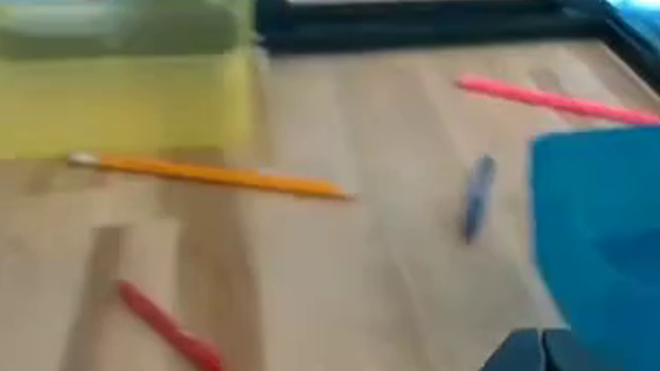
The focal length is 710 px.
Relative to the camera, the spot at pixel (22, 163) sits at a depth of 48.5 cm.
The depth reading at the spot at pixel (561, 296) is 32.8 cm.
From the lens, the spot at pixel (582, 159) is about 35.1 cm away.
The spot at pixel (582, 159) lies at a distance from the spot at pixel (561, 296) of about 7.5 cm.
